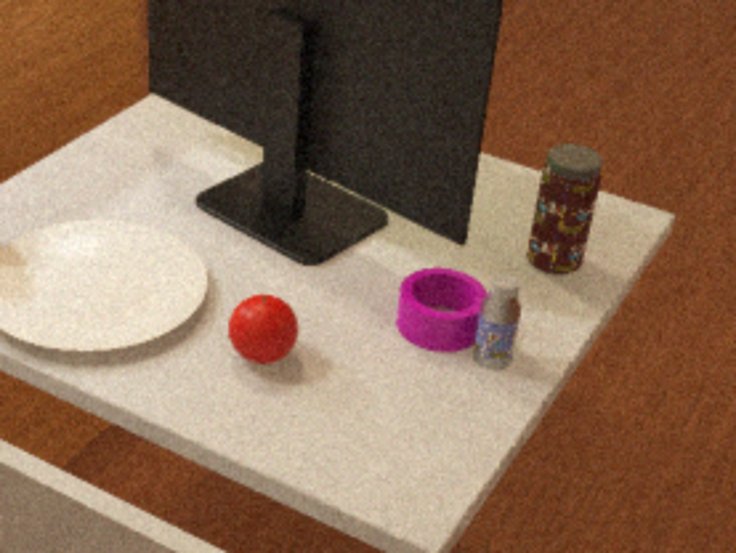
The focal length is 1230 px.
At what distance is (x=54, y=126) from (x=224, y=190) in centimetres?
41.9

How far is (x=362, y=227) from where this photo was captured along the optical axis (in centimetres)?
159.2

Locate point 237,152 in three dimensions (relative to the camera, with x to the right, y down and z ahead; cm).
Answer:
(-18.6, -17.6, 174.8)

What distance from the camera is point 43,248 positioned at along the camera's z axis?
1491 millimetres

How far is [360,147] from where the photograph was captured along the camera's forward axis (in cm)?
149.2

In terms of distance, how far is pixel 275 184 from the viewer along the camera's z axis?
157.9cm

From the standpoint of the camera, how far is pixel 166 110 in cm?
183.7

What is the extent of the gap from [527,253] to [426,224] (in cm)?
16.9

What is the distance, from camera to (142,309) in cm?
141.7

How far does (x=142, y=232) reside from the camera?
1.529m

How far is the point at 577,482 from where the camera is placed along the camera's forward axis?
2.347m

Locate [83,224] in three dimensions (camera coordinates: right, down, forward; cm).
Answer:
(-35.8, -6.5, 153.1)
